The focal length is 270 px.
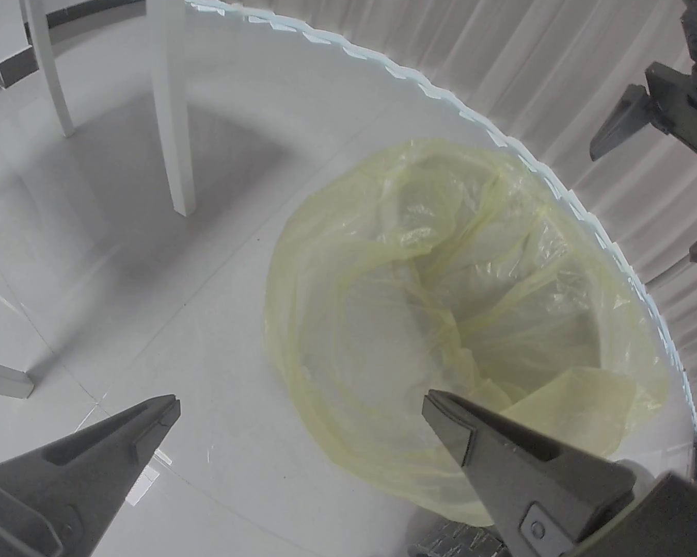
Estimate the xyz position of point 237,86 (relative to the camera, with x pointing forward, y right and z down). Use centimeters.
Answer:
(56.0, -27.0, -50.7)

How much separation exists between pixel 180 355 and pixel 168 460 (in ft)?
0.397

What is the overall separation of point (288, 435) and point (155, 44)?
424 millimetres

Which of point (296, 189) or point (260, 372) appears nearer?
point (260, 372)

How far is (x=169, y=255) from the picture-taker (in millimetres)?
310

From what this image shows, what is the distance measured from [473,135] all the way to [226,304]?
3.609 ft

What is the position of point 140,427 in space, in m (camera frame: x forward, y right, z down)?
(0.060, -0.061, 0.047)

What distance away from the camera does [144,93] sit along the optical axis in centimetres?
43.5

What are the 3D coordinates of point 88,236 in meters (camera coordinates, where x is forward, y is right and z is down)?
(0.267, -0.368, -0.059)

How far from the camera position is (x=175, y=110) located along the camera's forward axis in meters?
0.208

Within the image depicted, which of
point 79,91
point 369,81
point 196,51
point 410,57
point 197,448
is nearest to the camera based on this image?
point 197,448

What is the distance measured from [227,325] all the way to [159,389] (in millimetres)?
112

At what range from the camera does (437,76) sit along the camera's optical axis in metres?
1.001

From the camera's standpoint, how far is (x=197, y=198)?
1.203ft

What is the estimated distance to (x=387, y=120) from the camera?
2.370ft

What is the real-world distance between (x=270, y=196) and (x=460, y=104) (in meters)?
1.127

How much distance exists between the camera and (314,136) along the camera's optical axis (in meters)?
0.551

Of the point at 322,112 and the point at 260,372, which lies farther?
the point at 322,112

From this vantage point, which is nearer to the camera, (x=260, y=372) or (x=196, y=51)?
(x=260, y=372)

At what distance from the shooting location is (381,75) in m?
0.956

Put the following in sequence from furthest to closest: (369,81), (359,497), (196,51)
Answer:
(369,81), (196,51), (359,497)

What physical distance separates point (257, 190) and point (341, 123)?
34.5cm

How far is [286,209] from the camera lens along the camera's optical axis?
1.390 feet
